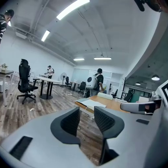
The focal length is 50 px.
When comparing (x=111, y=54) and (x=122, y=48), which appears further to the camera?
(x=111, y=54)

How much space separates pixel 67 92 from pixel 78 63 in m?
3.75

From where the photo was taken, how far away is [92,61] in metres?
4.59

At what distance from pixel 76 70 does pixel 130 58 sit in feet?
16.78

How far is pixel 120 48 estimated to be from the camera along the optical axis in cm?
229.4

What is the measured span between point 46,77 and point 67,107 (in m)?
3.19

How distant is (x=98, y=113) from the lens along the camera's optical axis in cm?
9.0

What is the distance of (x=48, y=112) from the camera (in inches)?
40.37

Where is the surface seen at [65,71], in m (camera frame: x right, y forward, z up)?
(-1.992, 5.086, 1.309)

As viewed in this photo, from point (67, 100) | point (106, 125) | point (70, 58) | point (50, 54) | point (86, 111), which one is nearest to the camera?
point (106, 125)

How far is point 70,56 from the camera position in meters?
4.83

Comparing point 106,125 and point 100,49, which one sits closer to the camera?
point 106,125

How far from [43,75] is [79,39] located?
3612mm

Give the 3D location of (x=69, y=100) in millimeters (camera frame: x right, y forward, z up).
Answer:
(-703, 2288, -762)

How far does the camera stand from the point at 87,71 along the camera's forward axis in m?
4.81

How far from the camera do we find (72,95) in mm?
3181

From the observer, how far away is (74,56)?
201.85 inches

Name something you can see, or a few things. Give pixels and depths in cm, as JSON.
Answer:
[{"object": "notebook", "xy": [93, 103], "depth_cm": 51.2}]
